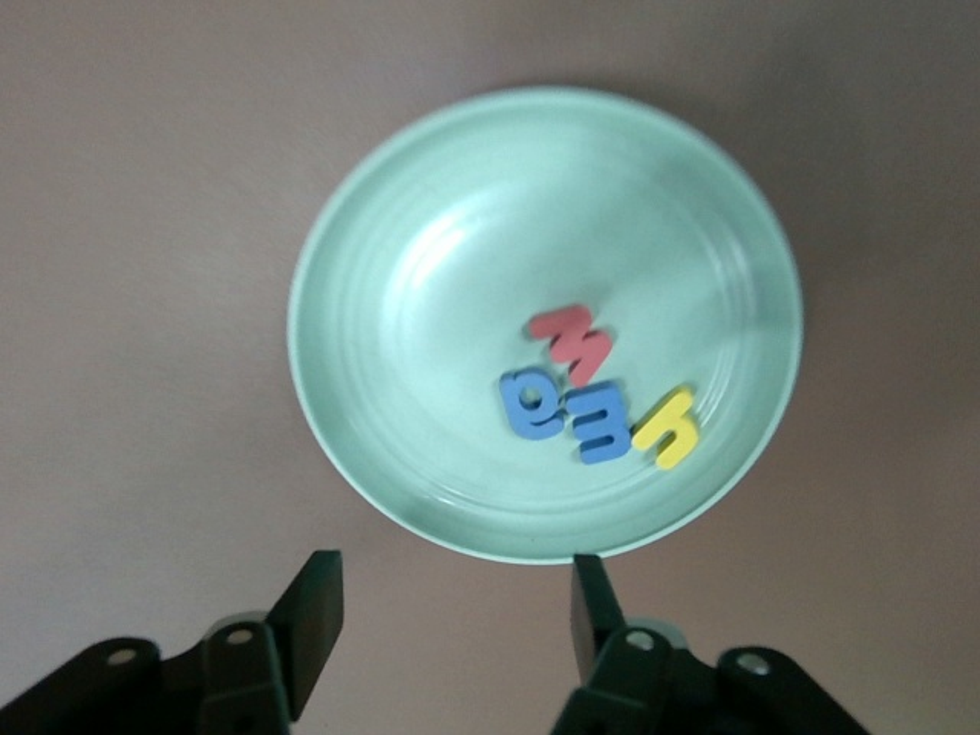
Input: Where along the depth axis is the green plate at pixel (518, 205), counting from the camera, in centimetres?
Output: 23.0
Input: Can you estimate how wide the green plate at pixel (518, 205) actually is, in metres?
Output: 0.198
